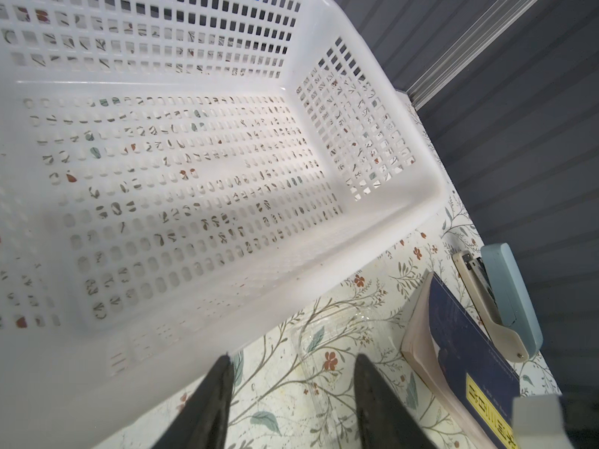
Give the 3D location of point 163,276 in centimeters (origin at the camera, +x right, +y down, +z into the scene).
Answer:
(-10.5, 3.7, 19.0)

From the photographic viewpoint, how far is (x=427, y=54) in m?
0.544

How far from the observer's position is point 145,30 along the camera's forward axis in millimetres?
211

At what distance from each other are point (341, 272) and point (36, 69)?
266 mm

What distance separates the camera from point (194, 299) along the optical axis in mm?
193

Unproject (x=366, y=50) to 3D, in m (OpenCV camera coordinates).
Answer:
(0.070, -0.171, 0.266)

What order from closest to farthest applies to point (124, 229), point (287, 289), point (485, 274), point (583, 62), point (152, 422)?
point (287, 289) < point (152, 422) < point (124, 229) < point (485, 274) < point (583, 62)

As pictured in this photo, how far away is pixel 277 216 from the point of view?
0.265 meters

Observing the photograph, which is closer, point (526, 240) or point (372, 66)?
point (372, 66)

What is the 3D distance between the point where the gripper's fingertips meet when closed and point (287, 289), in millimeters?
37

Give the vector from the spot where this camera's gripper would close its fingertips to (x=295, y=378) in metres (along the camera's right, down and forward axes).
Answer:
(0.000, 0.071, 0.118)

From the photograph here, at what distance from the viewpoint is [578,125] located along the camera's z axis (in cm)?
43.0

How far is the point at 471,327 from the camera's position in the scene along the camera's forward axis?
0.348 meters

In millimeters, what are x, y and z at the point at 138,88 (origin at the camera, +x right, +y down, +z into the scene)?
(-153, -120, 233)

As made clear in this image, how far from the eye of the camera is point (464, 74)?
0.556 m

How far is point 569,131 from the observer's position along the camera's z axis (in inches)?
17.27

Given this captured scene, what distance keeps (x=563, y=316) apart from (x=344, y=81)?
1.798ft

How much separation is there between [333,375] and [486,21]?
654 mm

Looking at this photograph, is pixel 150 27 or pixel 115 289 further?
pixel 150 27

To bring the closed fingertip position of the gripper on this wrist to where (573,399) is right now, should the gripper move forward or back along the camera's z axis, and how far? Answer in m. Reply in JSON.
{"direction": "forward", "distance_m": 0.024}

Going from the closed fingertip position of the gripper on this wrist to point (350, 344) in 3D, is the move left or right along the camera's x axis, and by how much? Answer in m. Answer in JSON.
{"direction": "right", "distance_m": 0.054}

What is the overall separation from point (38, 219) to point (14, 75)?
0.353ft

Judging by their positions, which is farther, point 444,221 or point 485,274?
point 444,221

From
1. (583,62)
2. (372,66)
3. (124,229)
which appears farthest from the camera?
(583,62)

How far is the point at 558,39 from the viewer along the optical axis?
0.439m

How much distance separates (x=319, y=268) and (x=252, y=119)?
215 millimetres

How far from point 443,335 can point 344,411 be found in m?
0.154
